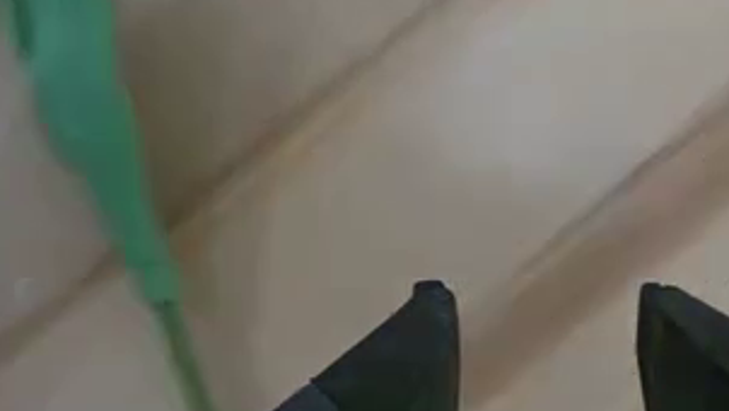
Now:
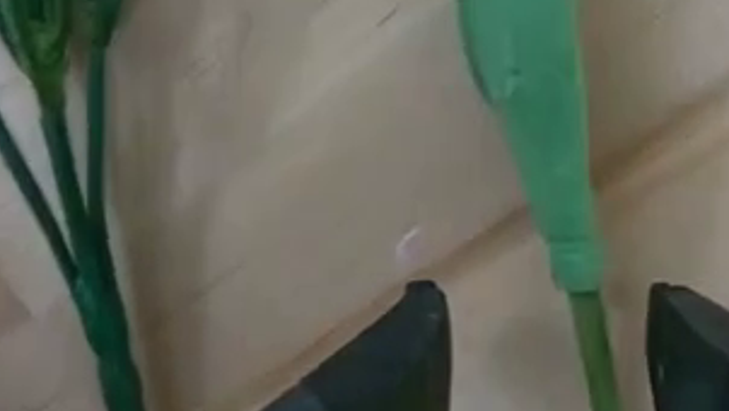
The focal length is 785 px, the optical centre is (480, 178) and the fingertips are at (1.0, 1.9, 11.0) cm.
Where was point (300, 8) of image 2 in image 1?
out of view
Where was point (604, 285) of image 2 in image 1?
[180, 297]
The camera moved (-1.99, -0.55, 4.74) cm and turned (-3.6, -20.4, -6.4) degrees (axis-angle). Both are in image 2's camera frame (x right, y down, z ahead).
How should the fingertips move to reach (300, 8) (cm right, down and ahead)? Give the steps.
Same point in image 1: out of view, so can't triangulate
Estimated depth ≈ 11.4 cm
Right of the camera = (x - centre x) · depth / focal length = (300 - 480) · 11.4 / 785 = -2.6 cm
Down from the camera = (y - centre y) · depth / focal length = (8 - 178) · 11.4 / 785 = -2.5 cm
From the fingertips = (right, down, depth) - fingertips = (-2.6, -2.5, 11.4) - (1.0, 1.9, 11.0) = (-3.6, -4.4, 0.4) cm
Between the fingers? no
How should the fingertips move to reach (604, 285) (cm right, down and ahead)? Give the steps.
Same point in image 1: (180, 297)
Lens distortion: small
With the camera's turn undone = (180, 297) rotated by (3.6, 20.4, 6.4) degrees = (466, 224)
Parallax in x = 466 - 604 = -138 px
Pixels from centre = 466 - 480 = -14 px
Depth = (focal length · move right - pixels from centre · move ahead) / parallax = (785 · (-1.99) - (-14) · 4.74) / (-138) = (-1562.15 - (-66.36)) / (-138) = -1495.79 / (-138) = 10.8 cm
Right of the camera = (x - centre x) · depth / focal length = (604 - 480) · 10.8 / 785 = 1.7 cm
Down from the camera = (y - centre y) · depth / focal length = (285 - 178) · 10.8 / 785 = 1.5 cm
From the fingertips = (right, down, depth) - fingertips = (1.7, 1.5, 10.8) - (1.0, 1.9, 11.0) = (0.7, -0.4, -0.2) cm
Between the fingers? yes
